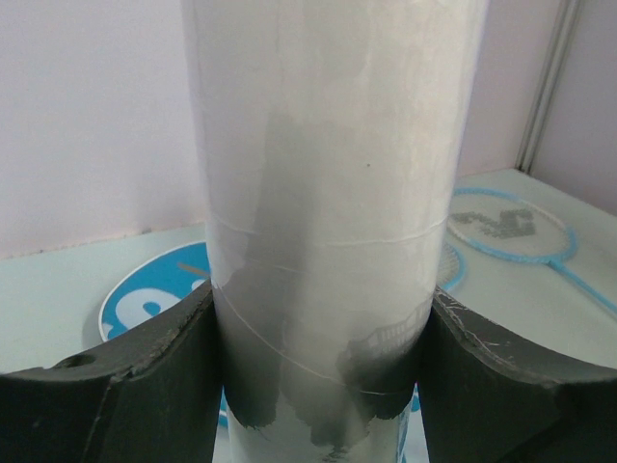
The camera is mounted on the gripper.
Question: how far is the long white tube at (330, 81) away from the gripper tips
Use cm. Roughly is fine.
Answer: ~9 cm

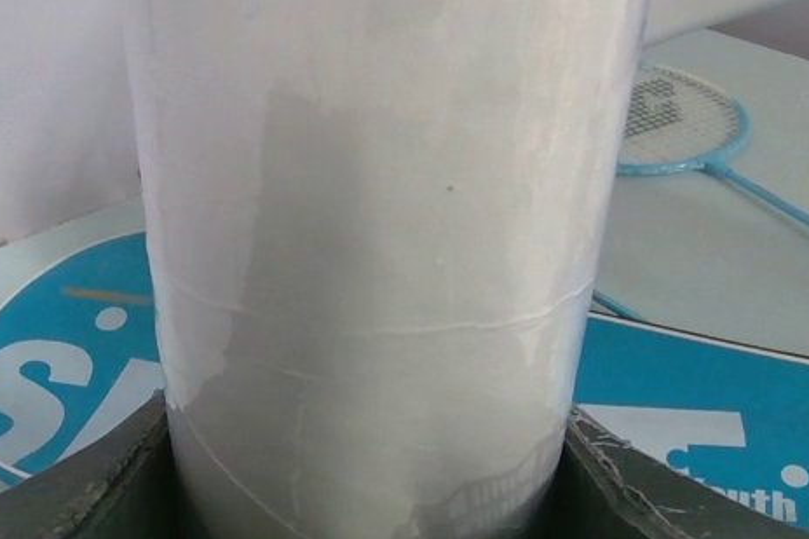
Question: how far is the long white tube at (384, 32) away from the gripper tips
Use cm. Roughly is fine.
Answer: ~9 cm

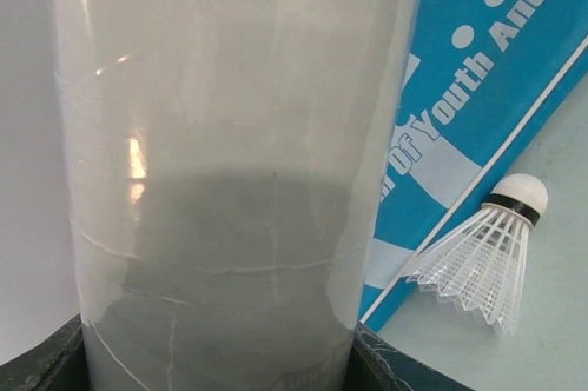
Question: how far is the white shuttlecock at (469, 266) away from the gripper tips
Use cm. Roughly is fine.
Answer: ~16 cm

